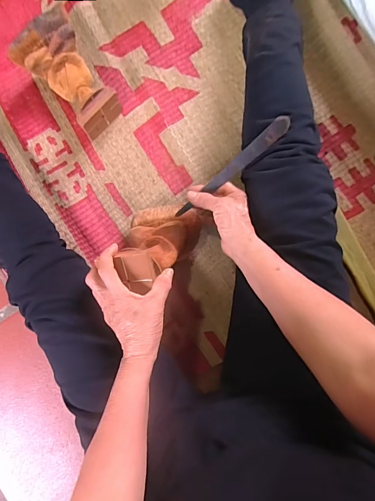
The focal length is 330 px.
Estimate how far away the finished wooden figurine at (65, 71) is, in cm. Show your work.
Edges: (28, 22), (120, 114)
Actual span ≈ 21.9 cm
Span in pixels = √((120 − 28)² + (114 − 22)²) = 130 px
Distance = focal length × actual span / span in pixels = 330 × 21.9 / 130 = 55.6 cm
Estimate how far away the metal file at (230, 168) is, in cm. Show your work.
Edges: (180, 216), (286, 116)
Actual span ≈ 21.1 cm
Span in pixels = √((286 − 180)² + (216 − 116)²) = 146 px
Distance = focal length × actual span / span in pixels = 330 × 21.1 / 146 = 47.7 cm
